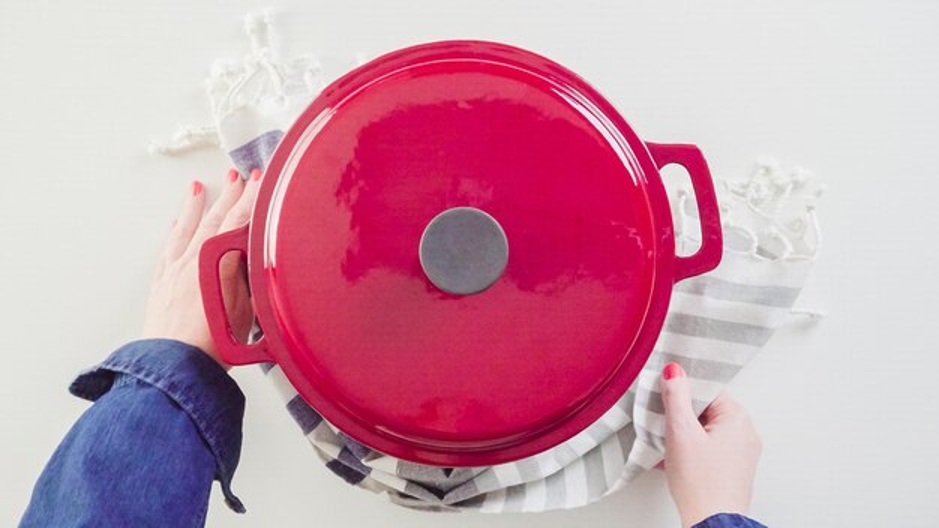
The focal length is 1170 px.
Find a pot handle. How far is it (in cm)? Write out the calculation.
Location: (704, 207)
Endpoints: (681, 146), (708, 270)
Span in pixels = √((708 − 681)² + (270 − 146)²) = 127 px
Physical span ≈ 8.4 cm
Depth = focal length × physical span ÷ span in pixels = 1170 × 8.4 ÷ 127 = 77.4 cm
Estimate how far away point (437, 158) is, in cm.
73.9
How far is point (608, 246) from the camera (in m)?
0.749
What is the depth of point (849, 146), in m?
0.936
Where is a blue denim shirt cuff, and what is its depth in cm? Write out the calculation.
Location: (182, 389)
Endpoints: (117, 350), (240, 438)
Span in pixels = √((240 − 117)² + (438 − 350)²) = 151 px
Physical span ≈ 10.8 cm
Depth = focal length × physical span ÷ span in pixels = 1170 × 10.8 ÷ 151 = 83.7 cm
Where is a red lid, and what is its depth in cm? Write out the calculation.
Location: (462, 255)
Endpoints: (450, 462), (471, 42)
Span in pixels = √((471 − 450)² + (462 − 42)²) = 421 px
Physical span ≈ 26.8 cm
Depth = focal length × physical span ÷ span in pixels = 1170 × 26.8 ÷ 421 = 74.5 cm
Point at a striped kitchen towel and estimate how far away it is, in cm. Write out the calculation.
Location: (636, 420)
Endpoints: (155, 146), (740, 366)
Span in pixels = √((740 − 155)² + (366 − 146)²) = 625 px
Physical span ≈ 47.4 cm
Depth = focal length × physical span ÷ span in pixels = 1170 × 47.4 ÷ 625 = 88.7 cm
